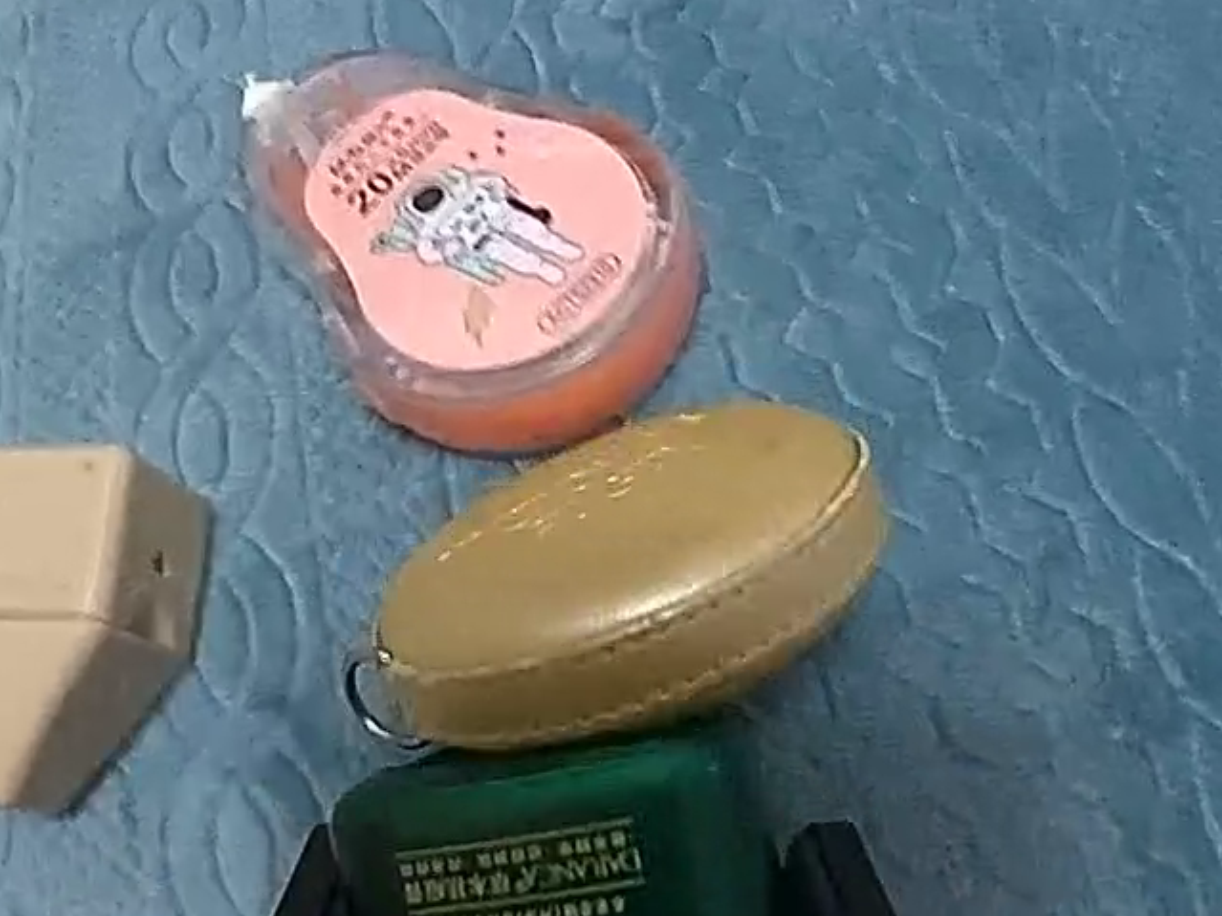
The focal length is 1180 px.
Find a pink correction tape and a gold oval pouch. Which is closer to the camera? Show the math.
Pink correction tape: pixel (484, 243), depth ~ 14.2 cm
Gold oval pouch: pixel (639, 586), depth ~ 9.4 cm
Compare the depths: 9.4 < 14.2
Closer: gold oval pouch
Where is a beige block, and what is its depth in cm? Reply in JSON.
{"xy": [18, 616], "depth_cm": 13.2}
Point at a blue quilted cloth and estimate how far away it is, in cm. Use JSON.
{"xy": [1142, 4], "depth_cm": 15.6}
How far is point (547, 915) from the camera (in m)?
0.092
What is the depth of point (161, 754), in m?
0.147
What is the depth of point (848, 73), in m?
0.161
